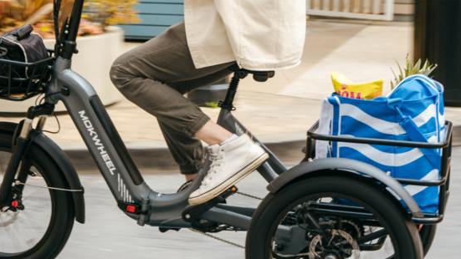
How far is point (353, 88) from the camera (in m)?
3.719
